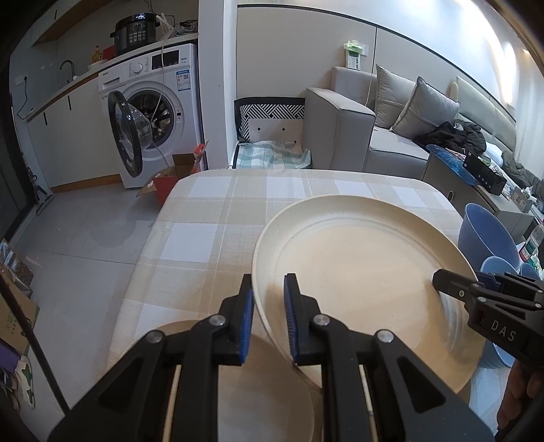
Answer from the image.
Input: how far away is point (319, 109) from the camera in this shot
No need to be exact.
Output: 103 cm.
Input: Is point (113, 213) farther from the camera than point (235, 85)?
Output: No.
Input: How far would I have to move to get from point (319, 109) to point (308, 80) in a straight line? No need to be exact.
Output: 47 cm.
